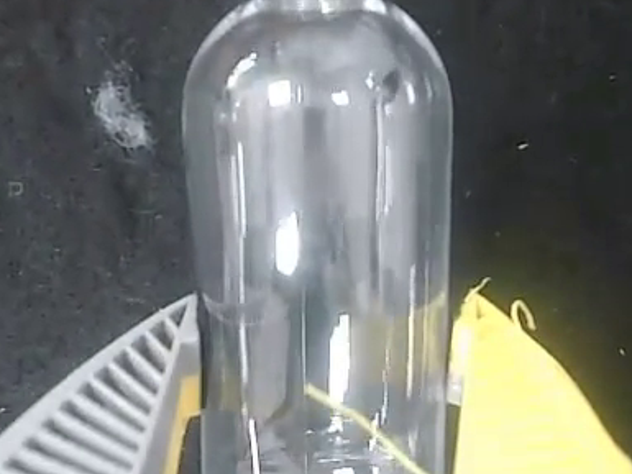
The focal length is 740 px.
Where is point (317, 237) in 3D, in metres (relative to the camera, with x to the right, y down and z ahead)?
(0.000, 0.000, 0.111)

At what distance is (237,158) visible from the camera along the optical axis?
0.11 metres

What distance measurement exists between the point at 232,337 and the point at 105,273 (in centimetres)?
4.4

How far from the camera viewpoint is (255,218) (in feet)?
0.37

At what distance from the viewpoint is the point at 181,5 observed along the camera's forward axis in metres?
0.14

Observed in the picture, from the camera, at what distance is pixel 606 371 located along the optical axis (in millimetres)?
148

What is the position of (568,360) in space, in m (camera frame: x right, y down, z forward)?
(0.049, 0.024, 0.149)

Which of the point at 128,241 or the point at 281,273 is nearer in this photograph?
the point at 281,273

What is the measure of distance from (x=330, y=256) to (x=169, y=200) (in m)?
0.05

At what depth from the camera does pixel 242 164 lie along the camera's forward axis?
0.11 meters

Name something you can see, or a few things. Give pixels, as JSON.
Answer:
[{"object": "clear bottle", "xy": [320, 143]}]

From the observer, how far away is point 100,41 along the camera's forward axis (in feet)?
0.47

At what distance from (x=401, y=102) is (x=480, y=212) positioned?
4.2 centimetres

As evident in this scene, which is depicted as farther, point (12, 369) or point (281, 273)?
point (12, 369)

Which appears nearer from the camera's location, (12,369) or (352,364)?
(352,364)

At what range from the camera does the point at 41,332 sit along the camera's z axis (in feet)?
0.50

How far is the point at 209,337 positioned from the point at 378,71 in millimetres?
50

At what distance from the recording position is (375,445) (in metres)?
0.12
